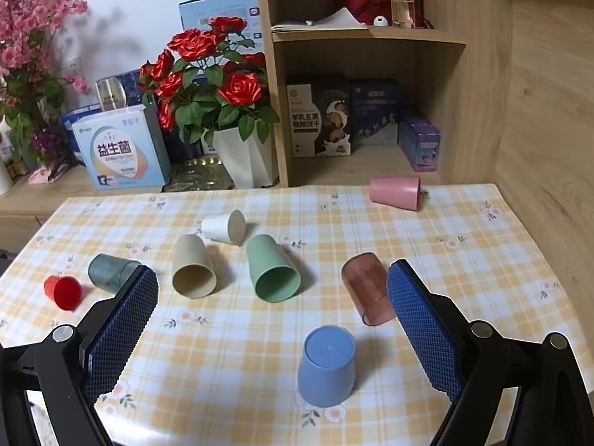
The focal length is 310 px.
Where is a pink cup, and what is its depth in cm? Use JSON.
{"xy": [399, 192], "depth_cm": 58.5}
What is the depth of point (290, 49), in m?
0.871
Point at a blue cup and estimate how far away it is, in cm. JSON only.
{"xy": [325, 379], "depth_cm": 26.4}
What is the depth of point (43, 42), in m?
0.865
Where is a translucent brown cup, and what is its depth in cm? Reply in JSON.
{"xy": [364, 275], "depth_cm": 40.2}
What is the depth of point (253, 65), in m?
0.666
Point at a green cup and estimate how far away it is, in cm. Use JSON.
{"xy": [262, 246], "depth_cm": 48.3}
